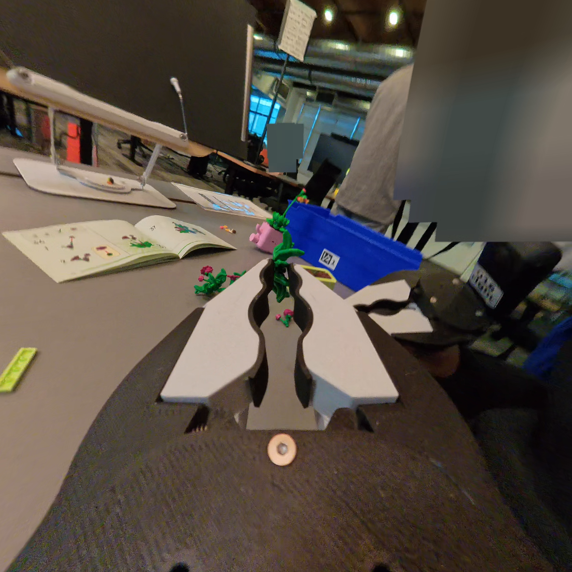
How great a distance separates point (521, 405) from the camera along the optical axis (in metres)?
0.237

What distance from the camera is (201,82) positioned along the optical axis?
0.435 metres

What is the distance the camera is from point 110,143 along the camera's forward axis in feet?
13.787

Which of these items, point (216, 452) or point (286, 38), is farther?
point (286, 38)

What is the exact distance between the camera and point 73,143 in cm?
197.8

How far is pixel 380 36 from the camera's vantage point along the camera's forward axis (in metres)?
4.058

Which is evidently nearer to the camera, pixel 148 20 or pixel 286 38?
pixel 148 20

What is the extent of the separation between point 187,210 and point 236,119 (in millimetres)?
215

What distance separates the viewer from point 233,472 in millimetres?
47

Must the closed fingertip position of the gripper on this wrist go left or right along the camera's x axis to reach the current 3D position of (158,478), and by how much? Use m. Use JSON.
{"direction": "left", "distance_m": 0.024}

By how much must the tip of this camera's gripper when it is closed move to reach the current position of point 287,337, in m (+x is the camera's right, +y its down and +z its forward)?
(0.002, 0.074, 0.122)

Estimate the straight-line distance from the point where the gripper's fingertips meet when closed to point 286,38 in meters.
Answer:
2.657

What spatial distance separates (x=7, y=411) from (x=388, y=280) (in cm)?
29.9

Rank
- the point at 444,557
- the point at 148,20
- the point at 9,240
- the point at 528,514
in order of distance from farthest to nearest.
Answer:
the point at 148,20
the point at 9,240
the point at 528,514
the point at 444,557

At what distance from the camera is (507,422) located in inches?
7.78

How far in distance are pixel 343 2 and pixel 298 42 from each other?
2962mm

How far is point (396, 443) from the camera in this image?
55 mm

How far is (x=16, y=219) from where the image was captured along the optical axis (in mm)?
277

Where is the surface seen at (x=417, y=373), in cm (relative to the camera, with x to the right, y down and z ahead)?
(3.9, 2.6, 7.1)

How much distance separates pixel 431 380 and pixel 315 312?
0.042m

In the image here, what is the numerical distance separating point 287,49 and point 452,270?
175.97 inches

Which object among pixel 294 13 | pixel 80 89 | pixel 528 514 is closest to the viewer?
pixel 528 514

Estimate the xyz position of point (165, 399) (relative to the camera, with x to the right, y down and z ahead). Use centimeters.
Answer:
(-3.2, 3.0, 6.4)

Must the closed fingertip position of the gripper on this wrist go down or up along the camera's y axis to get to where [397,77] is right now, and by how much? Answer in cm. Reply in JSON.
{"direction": "up", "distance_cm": 83.9}

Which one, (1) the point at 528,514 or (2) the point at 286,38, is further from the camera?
(2) the point at 286,38

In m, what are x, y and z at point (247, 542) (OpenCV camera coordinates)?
(-0.006, 0.042, 0.039)

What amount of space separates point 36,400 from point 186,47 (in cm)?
54.4
